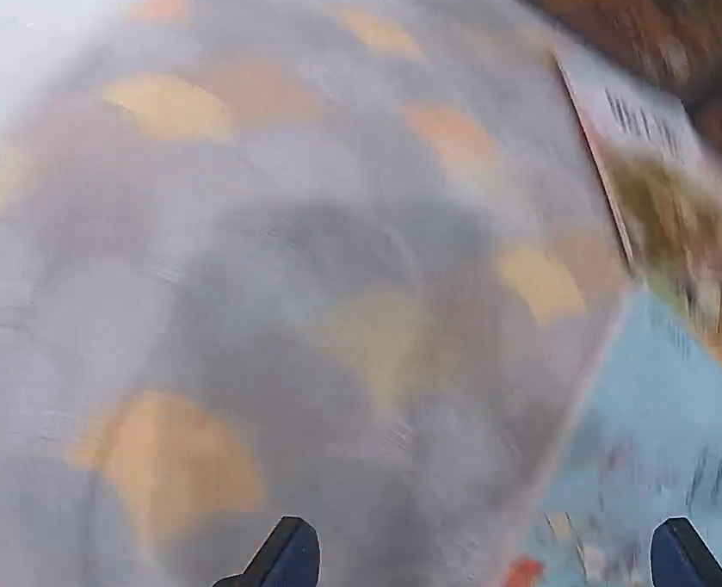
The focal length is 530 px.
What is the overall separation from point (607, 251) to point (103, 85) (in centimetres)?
27.5

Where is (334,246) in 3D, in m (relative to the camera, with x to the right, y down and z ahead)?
(-0.011, -0.018, 0.207)

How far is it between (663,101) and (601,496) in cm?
40.8

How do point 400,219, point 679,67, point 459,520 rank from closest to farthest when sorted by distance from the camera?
1. point 459,520
2. point 400,219
3. point 679,67

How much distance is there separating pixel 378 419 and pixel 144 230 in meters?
0.108

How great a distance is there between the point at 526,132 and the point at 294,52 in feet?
0.478

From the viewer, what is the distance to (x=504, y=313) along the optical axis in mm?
225

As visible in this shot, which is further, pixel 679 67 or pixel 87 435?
pixel 679 67

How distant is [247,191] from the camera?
0.666 ft

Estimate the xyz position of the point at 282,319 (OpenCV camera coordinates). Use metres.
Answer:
(-0.028, 0.009, 0.185)

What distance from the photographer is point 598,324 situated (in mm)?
247

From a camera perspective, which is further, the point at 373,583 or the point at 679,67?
the point at 679,67

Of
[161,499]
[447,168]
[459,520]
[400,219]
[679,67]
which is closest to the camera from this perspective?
[161,499]

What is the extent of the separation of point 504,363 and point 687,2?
0.414 meters

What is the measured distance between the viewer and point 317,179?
0.219 meters

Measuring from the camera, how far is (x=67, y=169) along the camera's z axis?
0.178 metres

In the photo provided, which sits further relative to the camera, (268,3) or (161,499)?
(268,3)

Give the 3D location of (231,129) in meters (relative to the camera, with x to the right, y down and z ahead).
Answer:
(-0.057, -0.070, 0.214)

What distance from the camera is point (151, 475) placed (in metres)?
0.144

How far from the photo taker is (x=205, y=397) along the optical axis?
0.162 metres

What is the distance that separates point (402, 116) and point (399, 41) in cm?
7.5

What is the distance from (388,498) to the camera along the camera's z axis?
0.549 feet

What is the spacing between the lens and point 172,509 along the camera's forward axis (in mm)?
142
